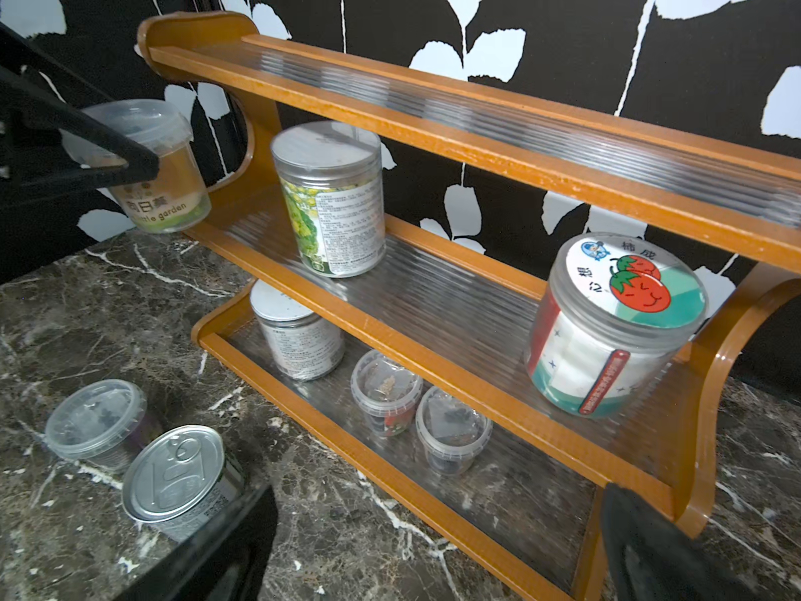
* **range to the white-lid jar at (305,341) from gripper tips:** 29.1 centimeters
* **depth at the silver tin can at (182,479):** 28.1 centimeters
* **fingertip-to-silver tin can at (182,479) lateral offset:** Left 21.2 centimeters
